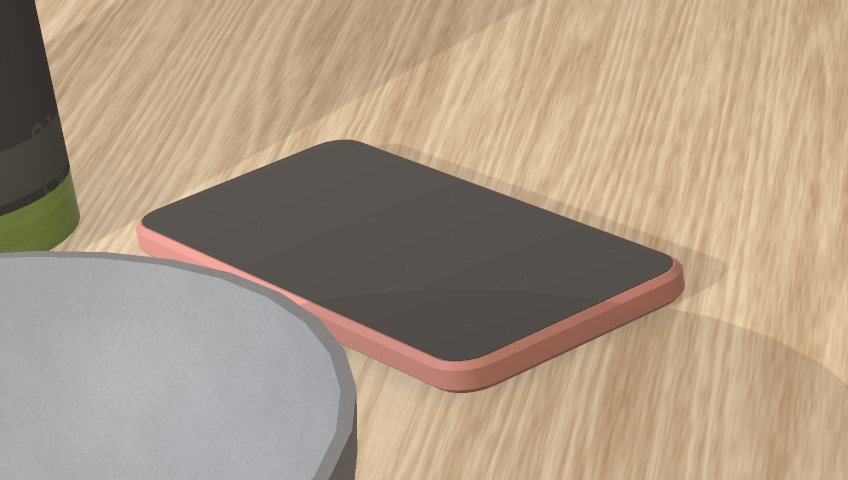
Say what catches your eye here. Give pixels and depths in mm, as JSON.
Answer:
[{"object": "phone", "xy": [417, 262], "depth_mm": 757}]

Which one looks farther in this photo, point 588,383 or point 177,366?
point 588,383

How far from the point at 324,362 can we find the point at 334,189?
0.23 m

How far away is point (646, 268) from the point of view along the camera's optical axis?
28.82 inches

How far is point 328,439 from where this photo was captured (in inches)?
23.01

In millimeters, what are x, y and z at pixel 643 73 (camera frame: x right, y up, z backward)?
(63, 48, -879)

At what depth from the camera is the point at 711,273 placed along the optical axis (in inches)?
29.28

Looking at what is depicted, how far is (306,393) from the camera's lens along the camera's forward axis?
0.60 m

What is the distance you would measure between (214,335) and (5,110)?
19.5 cm

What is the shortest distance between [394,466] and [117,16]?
0.36 meters

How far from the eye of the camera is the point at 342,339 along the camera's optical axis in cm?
73.4

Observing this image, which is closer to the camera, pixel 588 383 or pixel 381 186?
pixel 588 383

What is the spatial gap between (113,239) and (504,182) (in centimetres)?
10.7

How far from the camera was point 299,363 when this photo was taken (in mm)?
602

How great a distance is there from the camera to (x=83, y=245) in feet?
2.70

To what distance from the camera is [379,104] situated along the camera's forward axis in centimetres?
88.9

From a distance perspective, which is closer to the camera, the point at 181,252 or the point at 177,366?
the point at 177,366

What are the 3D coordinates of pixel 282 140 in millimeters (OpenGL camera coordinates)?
(-41, 29, -874)
